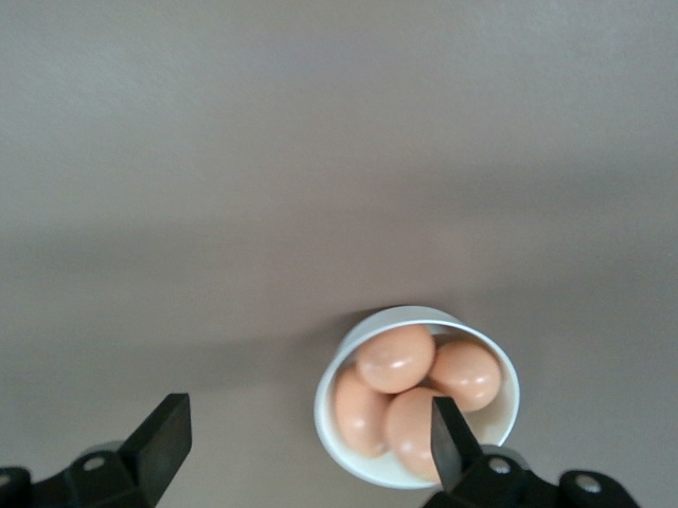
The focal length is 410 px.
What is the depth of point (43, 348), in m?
0.276
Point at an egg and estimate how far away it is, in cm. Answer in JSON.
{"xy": [394, 360], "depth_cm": 23.6}
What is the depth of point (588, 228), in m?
0.255
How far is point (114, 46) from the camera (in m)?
0.220
